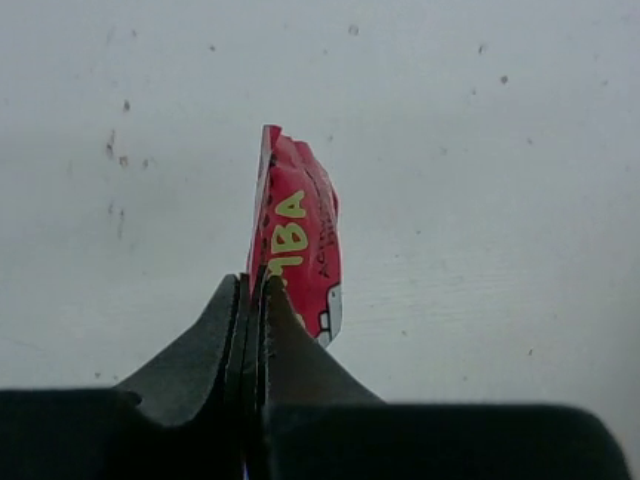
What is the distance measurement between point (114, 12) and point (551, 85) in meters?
0.30

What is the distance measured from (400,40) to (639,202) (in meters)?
0.19

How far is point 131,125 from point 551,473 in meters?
0.36

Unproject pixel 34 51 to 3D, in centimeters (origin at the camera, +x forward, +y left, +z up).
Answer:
(36.8, 19.1, 12.6)

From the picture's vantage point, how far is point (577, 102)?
0.40 m

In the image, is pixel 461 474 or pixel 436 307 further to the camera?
pixel 436 307

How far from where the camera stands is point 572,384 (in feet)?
1.16

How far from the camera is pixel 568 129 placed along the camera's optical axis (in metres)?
0.39

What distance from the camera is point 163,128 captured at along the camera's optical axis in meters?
0.36

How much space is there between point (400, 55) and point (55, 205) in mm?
246

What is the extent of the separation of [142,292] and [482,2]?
12.01 inches

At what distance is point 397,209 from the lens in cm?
36.8

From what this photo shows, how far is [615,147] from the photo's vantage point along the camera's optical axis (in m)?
0.39

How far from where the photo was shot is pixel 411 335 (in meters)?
0.35

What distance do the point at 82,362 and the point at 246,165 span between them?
6.05 inches

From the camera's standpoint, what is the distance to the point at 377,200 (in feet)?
1.21

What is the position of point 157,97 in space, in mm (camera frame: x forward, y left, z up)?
(369, 106, 93)

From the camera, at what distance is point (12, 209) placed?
0.34 m

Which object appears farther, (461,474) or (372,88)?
(372,88)

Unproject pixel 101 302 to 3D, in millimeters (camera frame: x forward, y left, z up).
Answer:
(335, 130, -37)

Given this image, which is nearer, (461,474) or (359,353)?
(461,474)
